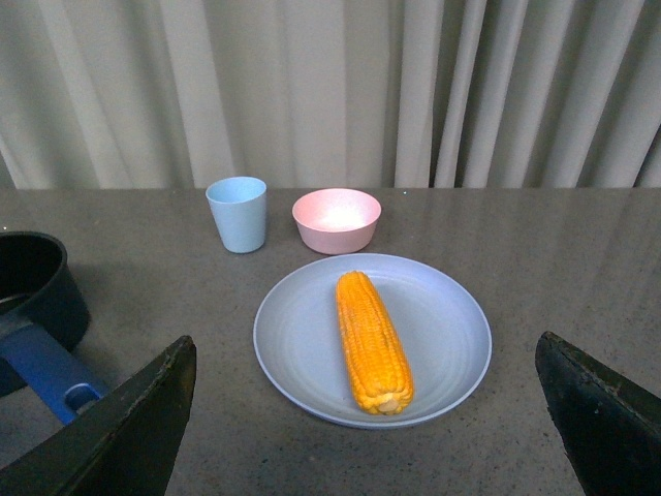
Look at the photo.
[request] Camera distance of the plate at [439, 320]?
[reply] The camera is 42.1 cm from the plate.
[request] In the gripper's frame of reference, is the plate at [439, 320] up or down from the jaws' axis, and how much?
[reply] You'd move 20.1 cm down.
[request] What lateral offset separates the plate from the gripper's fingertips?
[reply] About 10.2 cm to the right.
